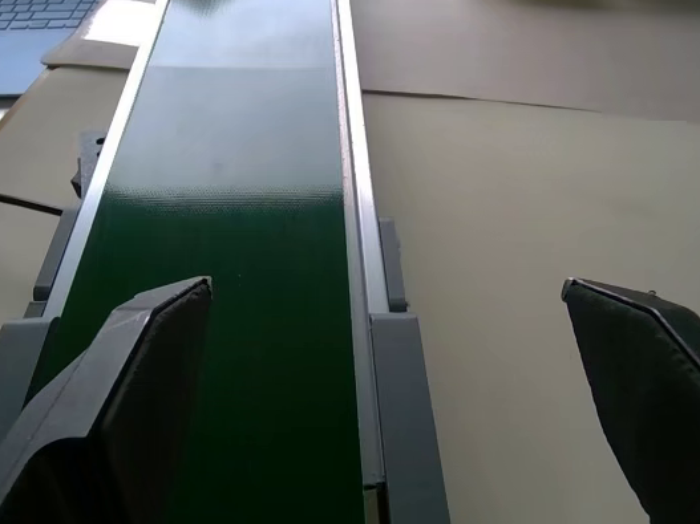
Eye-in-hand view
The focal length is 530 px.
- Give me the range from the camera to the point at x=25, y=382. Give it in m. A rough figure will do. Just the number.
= 0.13
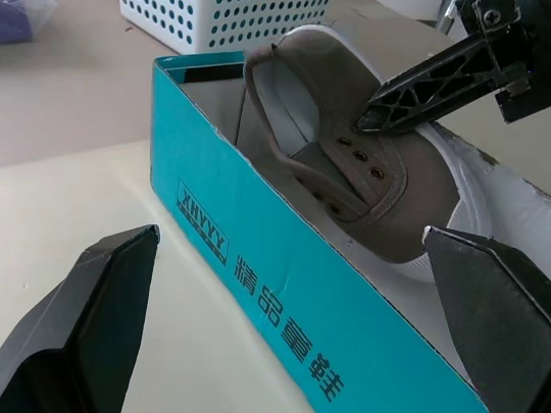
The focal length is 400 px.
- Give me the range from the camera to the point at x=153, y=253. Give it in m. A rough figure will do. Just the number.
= 0.10
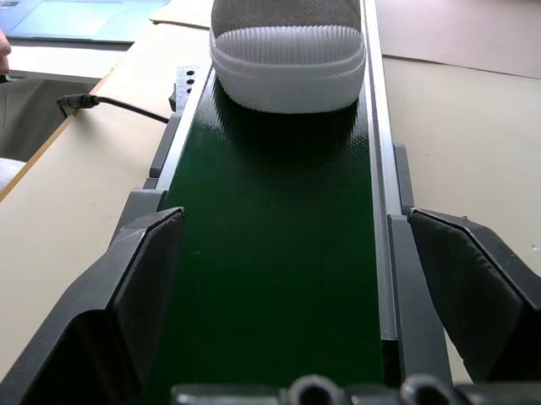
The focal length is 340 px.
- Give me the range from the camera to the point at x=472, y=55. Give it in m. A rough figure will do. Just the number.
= 0.26
